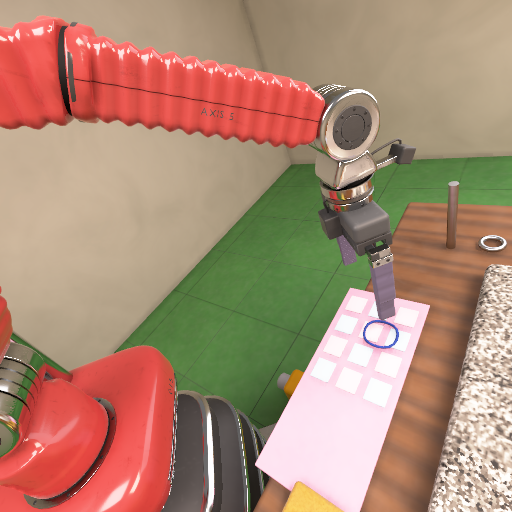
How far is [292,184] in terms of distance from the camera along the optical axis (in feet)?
9.226

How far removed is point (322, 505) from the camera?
470 millimetres

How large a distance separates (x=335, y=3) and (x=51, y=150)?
77.06 inches

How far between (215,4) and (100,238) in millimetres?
1786

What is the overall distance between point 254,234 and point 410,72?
1.510 m

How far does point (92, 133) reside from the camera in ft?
5.494

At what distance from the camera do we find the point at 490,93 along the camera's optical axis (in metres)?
1.908

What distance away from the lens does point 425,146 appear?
7.615ft

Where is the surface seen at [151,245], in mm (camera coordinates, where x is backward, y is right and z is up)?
(-2052, -687, 69)

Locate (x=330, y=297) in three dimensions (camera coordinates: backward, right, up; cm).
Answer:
(-169.5, 40.5, -22.5)

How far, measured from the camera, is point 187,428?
2.219 ft

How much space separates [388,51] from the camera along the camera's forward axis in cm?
204.9

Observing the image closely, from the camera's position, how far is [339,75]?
2.317 meters

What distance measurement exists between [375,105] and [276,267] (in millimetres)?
1721

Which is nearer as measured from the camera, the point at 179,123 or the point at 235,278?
the point at 179,123

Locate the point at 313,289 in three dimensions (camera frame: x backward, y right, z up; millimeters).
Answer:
(-1781, 328, -191)

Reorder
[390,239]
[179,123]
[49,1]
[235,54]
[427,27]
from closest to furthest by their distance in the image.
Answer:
[179,123]
[390,239]
[49,1]
[427,27]
[235,54]

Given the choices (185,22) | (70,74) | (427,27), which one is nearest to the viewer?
(70,74)

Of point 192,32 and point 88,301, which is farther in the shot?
point 192,32

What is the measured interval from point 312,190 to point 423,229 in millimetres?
1823

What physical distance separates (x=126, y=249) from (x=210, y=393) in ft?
3.281

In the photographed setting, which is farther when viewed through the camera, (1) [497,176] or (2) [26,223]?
(1) [497,176]

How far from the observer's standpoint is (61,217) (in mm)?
1620
